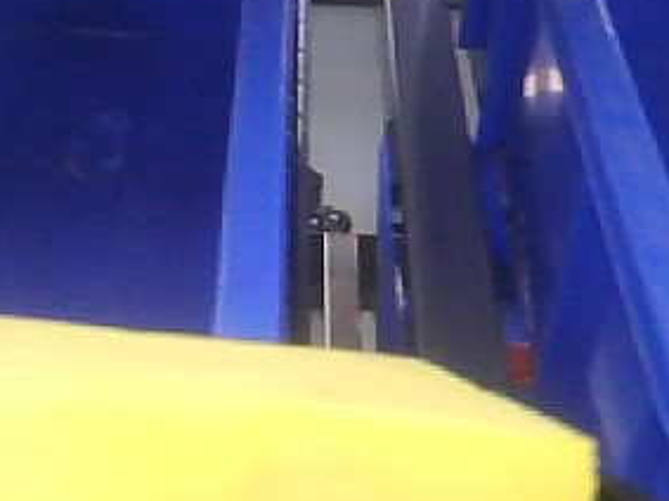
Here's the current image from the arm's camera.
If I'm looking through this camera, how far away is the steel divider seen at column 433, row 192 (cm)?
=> ~57.2 centimeters
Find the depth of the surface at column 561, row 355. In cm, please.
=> ~43.5 centimeters
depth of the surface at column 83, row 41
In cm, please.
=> ~71.8 centimeters
